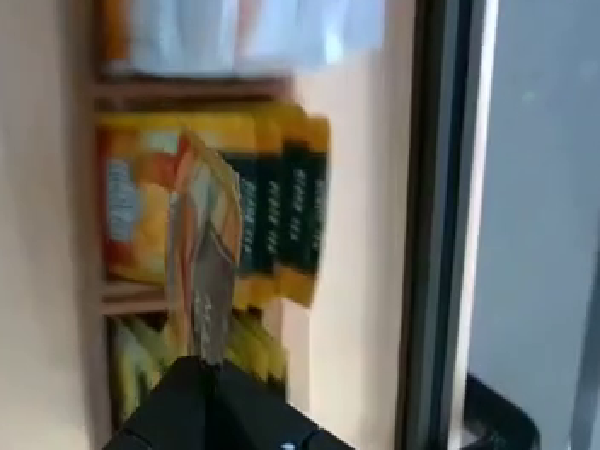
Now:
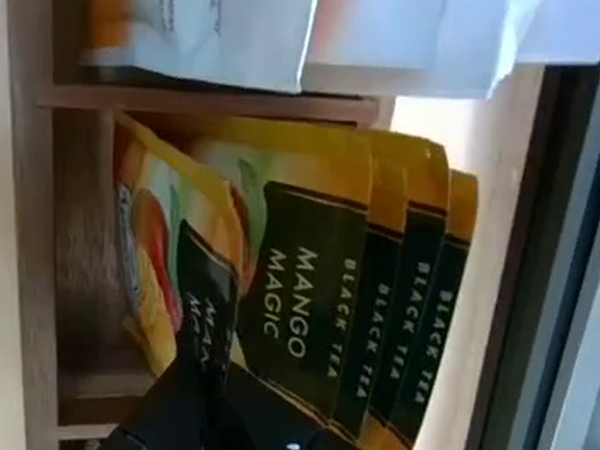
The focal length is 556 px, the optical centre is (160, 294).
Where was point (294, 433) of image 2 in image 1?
on the gripper
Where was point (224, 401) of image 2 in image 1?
on the gripper
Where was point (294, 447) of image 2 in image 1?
on the gripper
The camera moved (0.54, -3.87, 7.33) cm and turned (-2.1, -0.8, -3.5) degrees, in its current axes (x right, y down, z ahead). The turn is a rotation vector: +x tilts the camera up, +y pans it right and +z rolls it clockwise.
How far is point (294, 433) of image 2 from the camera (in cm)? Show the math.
Same point in image 1: it moves with the camera, so can't triangulate
Estimated depth: about 7.4 cm
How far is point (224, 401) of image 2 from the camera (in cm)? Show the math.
Same point in image 1: it moves with the camera, so can't triangulate
Estimated depth: about 8.8 cm
